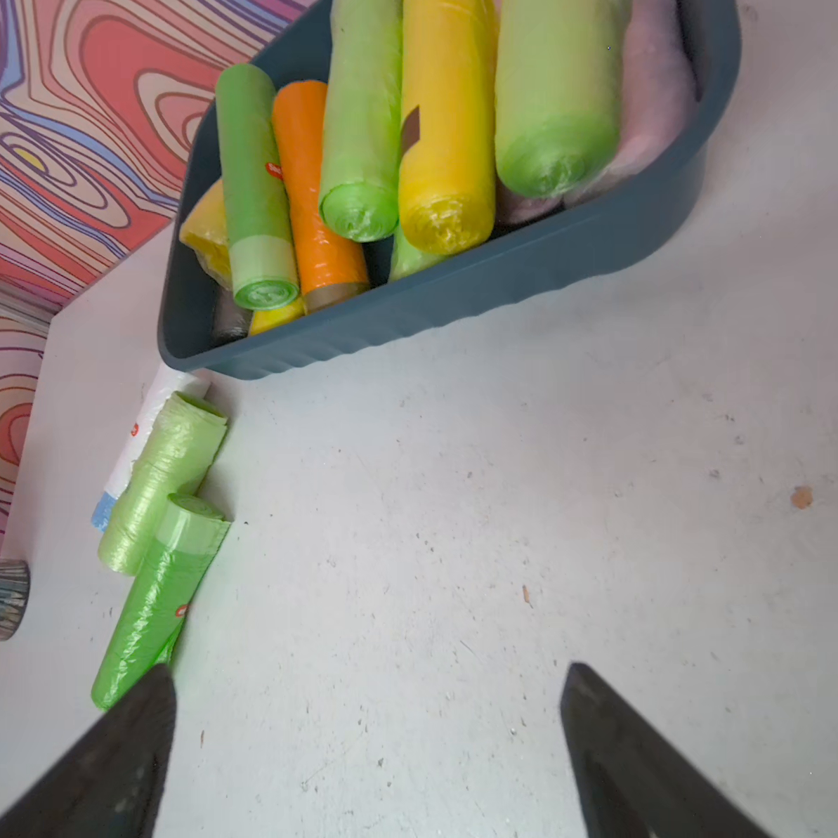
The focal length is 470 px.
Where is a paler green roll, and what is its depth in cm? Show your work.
Position in the image: (265, 288)
Opposite edges: (244, 64), (267, 309)
Apparent span = √((267 − 244)² + (309 − 64)²) = 246 px
Real span ≈ 16.0 cm
Distance from the camera = focal length × real span / apparent span = 470 × 16.0 / 246 = 30.6 cm
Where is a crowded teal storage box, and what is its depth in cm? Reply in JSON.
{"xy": [603, 235], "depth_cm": 19.4}
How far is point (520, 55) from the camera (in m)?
0.198
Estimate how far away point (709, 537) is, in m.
0.190
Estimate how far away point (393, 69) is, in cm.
26.0
